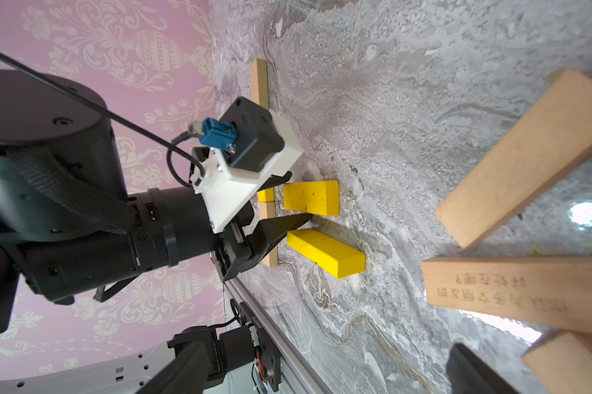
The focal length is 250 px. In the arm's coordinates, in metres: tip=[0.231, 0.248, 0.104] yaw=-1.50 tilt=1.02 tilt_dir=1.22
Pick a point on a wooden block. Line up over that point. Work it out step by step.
Wooden block: at (578, 114)
Where the gripper would land: (444, 306)
Offset right in the picture ≈ 0.047 m
Offset up in the picture ≈ 0.085 m
Picture right, in the arm's axes = (cos(yaw), sin(yaw)) = (cos(-1.50), sin(-1.50)) = (0.071, -0.997)
Picture up, in the arm's axes = (-sin(yaw), cos(yaw)) = (0.997, 0.071)
Move = offset right * picture right + offset up * picture up = 0.047 * (0.071, -0.997) + 0.085 * (0.997, 0.071) = (0.088, -0.041) m
Goal = tip + move = (0.231, 0.248) + (0.088, -0.041) = (0.319, 0.207) m
Length of the move = sqrt(0.088^2 + (-0.041)^2) = 0.097 m
Lined up to begin with (within 0.02 m)? 0.097 >= 0.02, so no
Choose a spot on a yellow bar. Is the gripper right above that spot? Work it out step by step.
Yellow bar: at (337, 259)
Where the gripper would land: (444, 306)
Offset right in the picture ≈ -0.082 m
Offset up in the picture ≈ 0.008 m
Picture right, in the arm's axes = (cos(yaw), sin(yaw)) = (cos(-1.50), sin(-1.50)) = (0.071, -0.997)
Picture up, in the arm's axes = (-sin(yaw), cos(yaw)) = (0.997, 0.071)
Move = offset right * picture right + offset up * picture up = -0.082 * (0.071, -0.997) + 0.008 * (0.997, 0.071) = (0.002, 0.082) m
Goal = tip + move = (0.231, 0.248) + (0.002, 0.082) = (0.233, 0.330) m
Length of the move = sqrt(0.002^2 + 0.082^2) = 0.082 m
Lined up (within 0.02 m)? 0.082 >= 0.02, so no
